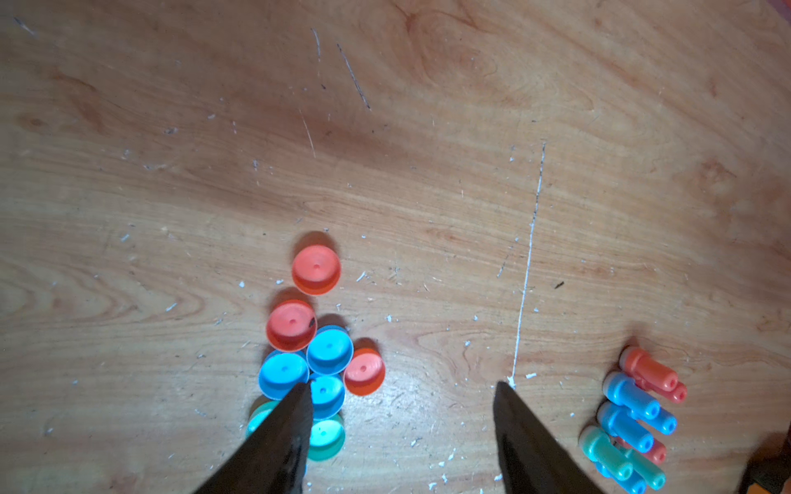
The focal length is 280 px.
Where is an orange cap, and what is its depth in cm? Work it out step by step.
Location: (317, 263)
Opposite edges: (316, 244), (316, 295)
Span in pixels = 295 - 244 = 51 px
True span ≈ 2.7 cm
Depth = focal length × true span / span in pixels = 280 × 2.7 / 51 = 14.8 cm
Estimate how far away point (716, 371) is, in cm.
32.6
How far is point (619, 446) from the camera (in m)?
0.256
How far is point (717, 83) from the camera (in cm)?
25.4
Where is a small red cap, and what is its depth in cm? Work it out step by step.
Location: (363, 376)
Opposite edges: (354, 394), (376, 352)
Span in pixels = √((376 - 354)² + (394 - 352)²) = 47 px
True span ≈ 2.9 cm
Depth = focal length × true span / span in pixels = 280 × 2.9 / 47 = 17.3 cm
